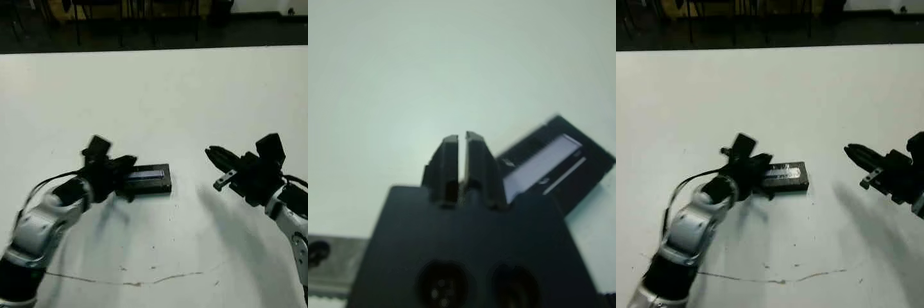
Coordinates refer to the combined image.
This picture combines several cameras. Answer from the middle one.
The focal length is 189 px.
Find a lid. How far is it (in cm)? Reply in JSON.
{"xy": [556, 163], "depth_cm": 13.5}
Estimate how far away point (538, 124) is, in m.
0.185
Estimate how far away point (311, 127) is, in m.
0.180
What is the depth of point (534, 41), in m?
0.266
